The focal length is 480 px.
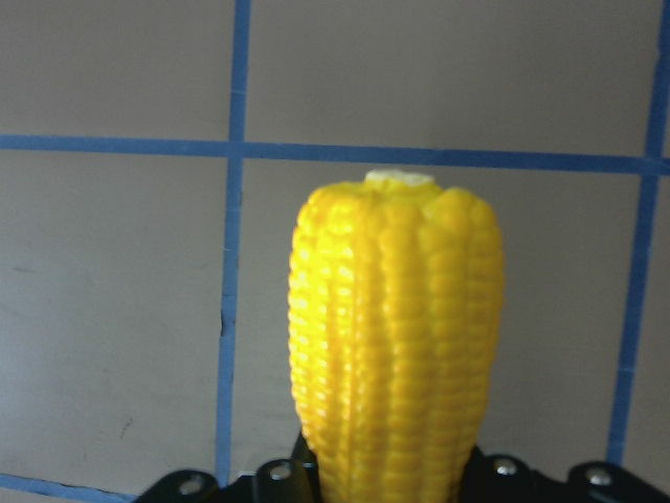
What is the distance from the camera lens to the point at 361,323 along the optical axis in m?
0.096

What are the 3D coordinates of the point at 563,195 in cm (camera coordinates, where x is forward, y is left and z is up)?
(27.2, -12.6, 3.1)

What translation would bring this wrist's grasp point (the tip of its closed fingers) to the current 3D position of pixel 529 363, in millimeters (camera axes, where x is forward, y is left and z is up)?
(124, -99, -8)

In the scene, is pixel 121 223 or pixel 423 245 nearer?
pixel 423 245

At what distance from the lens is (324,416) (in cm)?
10.4

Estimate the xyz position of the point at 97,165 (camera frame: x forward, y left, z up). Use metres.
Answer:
(0.307, 0.153, 0.054)

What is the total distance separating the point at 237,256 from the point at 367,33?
0.501ft

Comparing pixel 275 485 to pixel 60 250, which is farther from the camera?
pixel 60 250

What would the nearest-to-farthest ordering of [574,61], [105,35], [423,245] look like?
[423,245] → [574,61] → [105,35]

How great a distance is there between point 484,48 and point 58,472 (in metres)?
0.388

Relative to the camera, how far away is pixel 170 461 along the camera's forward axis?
0.321 m

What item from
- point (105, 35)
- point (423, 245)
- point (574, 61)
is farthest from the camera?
point (105, 35)

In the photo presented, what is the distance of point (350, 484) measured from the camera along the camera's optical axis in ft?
0.340

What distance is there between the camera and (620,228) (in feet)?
0.887

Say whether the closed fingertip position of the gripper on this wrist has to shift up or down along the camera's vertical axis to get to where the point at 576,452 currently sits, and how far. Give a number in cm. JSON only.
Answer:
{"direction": "down", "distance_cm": 6.1}

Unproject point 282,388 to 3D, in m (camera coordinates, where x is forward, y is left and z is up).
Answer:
(0.306, 0.036, -0.087)

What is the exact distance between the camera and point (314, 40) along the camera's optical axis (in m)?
0.282

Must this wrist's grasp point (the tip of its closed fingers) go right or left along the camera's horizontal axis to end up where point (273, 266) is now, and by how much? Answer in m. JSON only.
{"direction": "left", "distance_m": 0.052}

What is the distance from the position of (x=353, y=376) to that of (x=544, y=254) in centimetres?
21.3

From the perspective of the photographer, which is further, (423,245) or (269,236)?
(269,236)

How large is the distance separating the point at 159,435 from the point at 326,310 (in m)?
0.273

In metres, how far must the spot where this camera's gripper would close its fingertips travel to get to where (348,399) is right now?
0.067

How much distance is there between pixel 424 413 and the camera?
0.326 ft

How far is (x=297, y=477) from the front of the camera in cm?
11.0

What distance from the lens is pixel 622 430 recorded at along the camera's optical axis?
0.922 feet

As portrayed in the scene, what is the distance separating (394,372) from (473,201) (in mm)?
39
